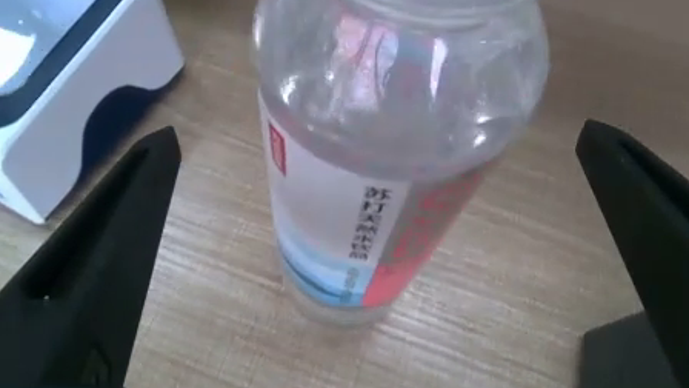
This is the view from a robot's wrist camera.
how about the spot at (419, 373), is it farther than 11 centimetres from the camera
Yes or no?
Yes
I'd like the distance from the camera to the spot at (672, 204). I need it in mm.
92 millimetres
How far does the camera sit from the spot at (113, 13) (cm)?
21.1 centimetres
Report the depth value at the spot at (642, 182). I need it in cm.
9.5 centimetres
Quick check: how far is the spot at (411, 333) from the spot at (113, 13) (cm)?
19.2 centimetres
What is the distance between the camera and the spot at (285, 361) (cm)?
21.3 centimetres
